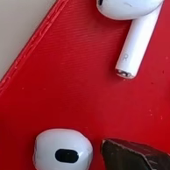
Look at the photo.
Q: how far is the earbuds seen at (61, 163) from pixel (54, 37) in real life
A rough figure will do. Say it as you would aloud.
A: Three centimetres
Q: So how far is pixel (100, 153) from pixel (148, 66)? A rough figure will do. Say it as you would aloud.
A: Three centimetres
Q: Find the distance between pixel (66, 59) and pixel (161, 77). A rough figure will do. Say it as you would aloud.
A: Three centimetres
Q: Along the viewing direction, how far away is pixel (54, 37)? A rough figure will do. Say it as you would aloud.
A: Ten centimetres
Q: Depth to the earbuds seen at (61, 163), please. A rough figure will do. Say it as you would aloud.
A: Nine centimetres
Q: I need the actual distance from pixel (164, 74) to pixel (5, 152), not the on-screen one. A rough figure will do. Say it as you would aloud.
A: Five centimetres
